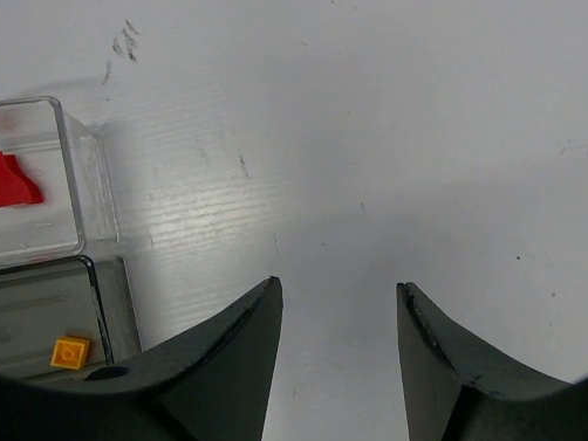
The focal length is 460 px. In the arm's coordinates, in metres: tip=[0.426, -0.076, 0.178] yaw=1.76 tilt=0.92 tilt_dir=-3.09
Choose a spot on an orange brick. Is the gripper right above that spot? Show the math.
Orange brick: at (70, 353)
Where the gripper would land: (304, 268)
Error right in the picture ≈ -0.141 m
Error up in the picture ≈ -0.052 m
Picture right, in the arm's axes = (cos(yaw), sin(yaw)) = (cos(1.76), sin(1.76)) = (-0.188, 0.982)
Picture up, in the arm's axes = (-sin(yaw), cos(yaw)) = (-0.982, -0.188)
Move = error right * picture right + error up * picture up = -0.141 * (-0.188, 0.982) + (-0.052) * (-0.982, -0.188) = (0.078, -0.129) m
Target = tip + move = (0.426, -0.076) + (0.078, -0.129) = (0.504, -0.205) m
Length of the move = sqrt(0.078^2 + (-0.129)^2) = 0.151 m
Lined up (within 0.02 m)? 0.151 >= 0.02, so no
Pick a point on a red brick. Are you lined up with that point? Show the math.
Red brick: at (12, 178)
Where the gripper would land: (304, 268)
Error right in the picture ≈ -0.172 m
Error up in the picture ≈ 0.052 m
Picture right, in the arm's axes = (cos(yaw), sin(yaw)) = (cos(1.76), sin(1.76)) = (-0.188, 0.982)
Picture up, in the arm's axes = (-sin(yaw), cos(yaw)) = (-0.982, -0.188)
Move = error right * picture right + error up * picture up = -0.172 * (-0.188, 0.982) + 0.052 * (-0.982, -0.188) = (-0.019, -0.179) m
Target = tip + move = (0.426, -0.076) + (-0.019, -0.179) = (0.407, -0.255) m
Length of the move = sqrt((-0.019)^2 + (-0.179)^2) = 0.180 m
Lined up (within 0.02 m)? 0.180 >= 0.02, so no
